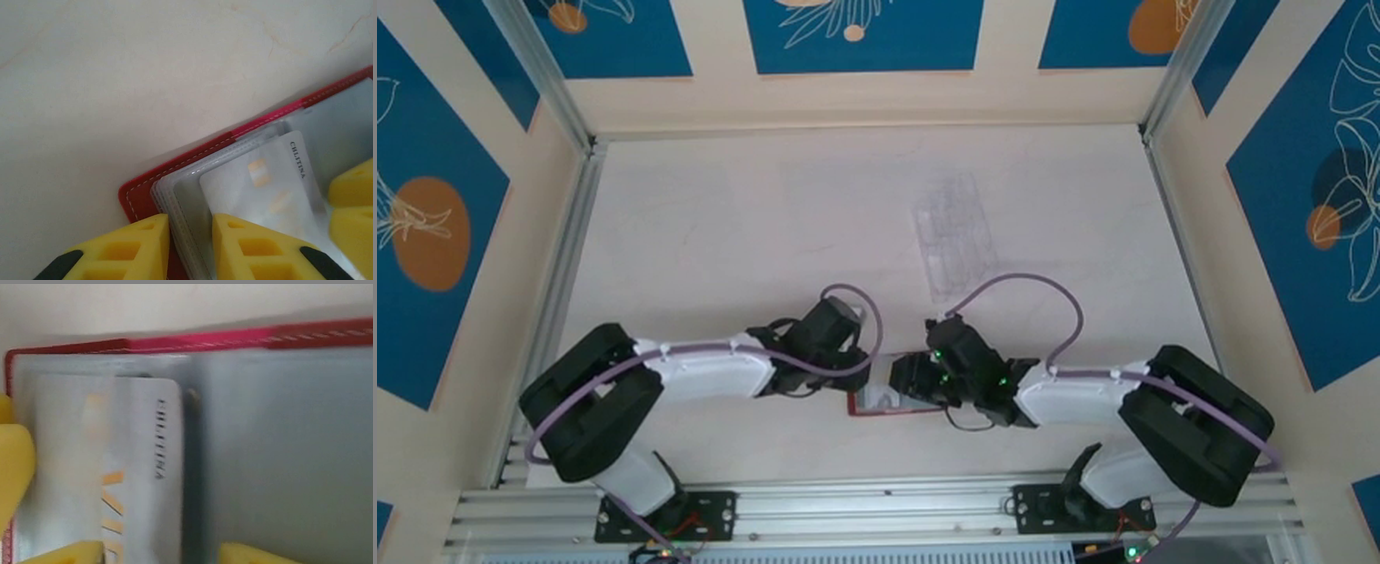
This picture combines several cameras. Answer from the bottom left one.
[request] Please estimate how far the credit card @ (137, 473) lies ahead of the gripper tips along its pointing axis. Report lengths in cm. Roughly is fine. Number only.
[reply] 2
